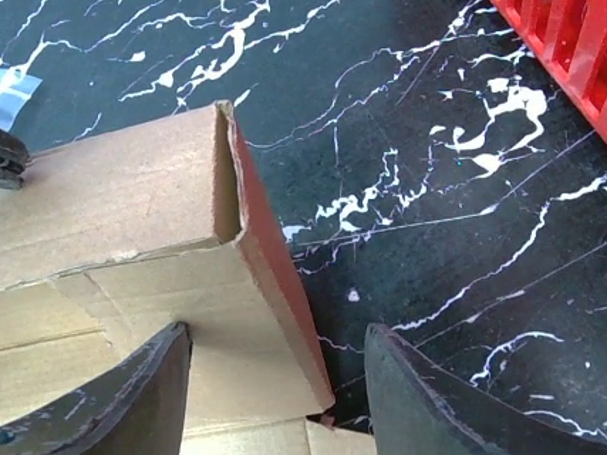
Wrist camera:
Prompt: To get the basket seen at x=600, y=41 more centred, should the arm rotate the camera a bit left?
(A) no (B) yes
Response: A

Prompt: Poking the basket seen at x=600, y=41 so it moves away from the image's vertical centre line: right or left side?
(A) left (B) right
Response: A

